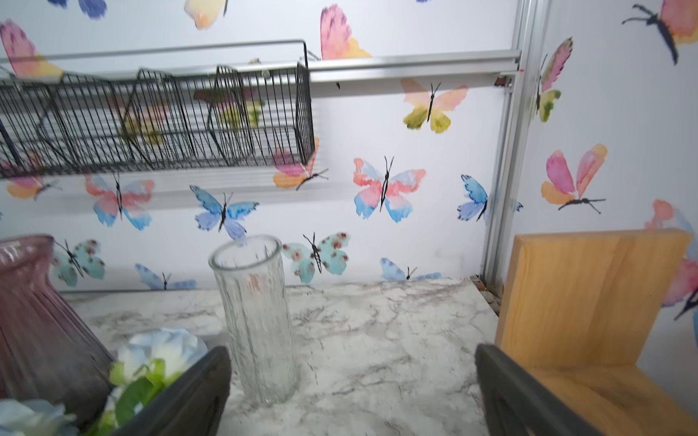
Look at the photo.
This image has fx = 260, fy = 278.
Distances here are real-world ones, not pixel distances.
The estimated distance from pixel x=189, y=284 to pixel x=517, y=259 is 632 millimetres.
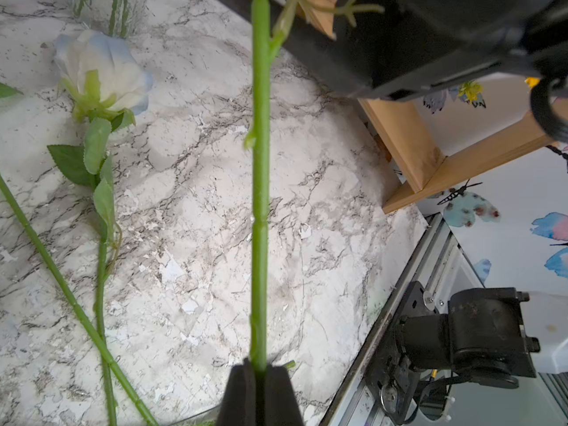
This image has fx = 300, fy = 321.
The estimated distance from pixel x=186, y=208 to pixel x=119, y=0 is 208 millimetres.
